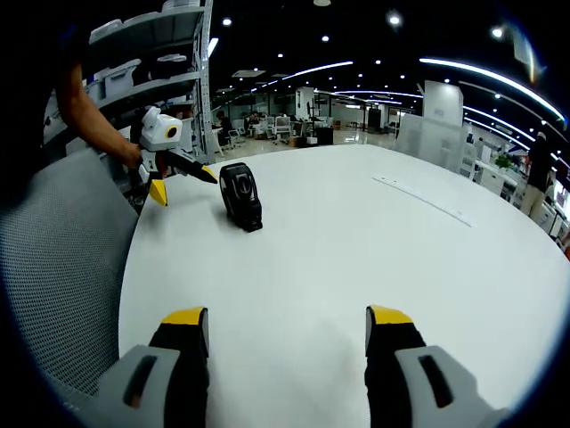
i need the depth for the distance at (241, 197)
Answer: 26.3cm.
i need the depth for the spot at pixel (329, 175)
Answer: 48.6cm.
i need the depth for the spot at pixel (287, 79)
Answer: 498.5cm.
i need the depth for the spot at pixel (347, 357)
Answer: 12.0cm.
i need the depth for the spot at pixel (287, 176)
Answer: 47.7cm.
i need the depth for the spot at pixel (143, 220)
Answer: 30.8cm.
